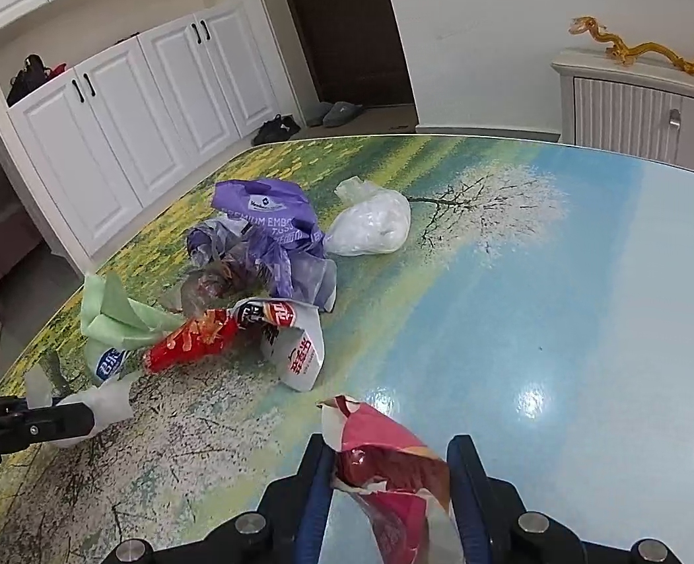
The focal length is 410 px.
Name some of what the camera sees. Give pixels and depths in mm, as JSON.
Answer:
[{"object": "red wrapper", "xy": [404, 493], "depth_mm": 94}]

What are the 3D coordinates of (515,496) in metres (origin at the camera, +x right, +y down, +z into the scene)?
(0.039, 0.049, 0.079)

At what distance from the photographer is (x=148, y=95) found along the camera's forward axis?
170.2 centimetres

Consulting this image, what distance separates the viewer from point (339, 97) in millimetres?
2395

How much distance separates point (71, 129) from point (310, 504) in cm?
198.7

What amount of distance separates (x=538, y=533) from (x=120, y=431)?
0.232m

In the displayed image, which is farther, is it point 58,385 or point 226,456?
point 58,385

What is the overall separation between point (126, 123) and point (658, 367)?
2099 millimetres

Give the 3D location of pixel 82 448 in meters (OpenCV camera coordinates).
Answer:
(-0.176, 0.098, 0.207)

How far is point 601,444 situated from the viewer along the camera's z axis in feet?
0.404

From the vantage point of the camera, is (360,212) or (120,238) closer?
(360,212)

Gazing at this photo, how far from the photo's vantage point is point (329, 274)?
0.216 metres

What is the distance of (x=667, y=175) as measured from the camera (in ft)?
0.799

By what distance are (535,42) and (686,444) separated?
4.454ft

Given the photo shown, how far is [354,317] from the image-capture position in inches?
8.63

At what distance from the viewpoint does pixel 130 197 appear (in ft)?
5.793

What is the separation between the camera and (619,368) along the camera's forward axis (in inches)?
5.67
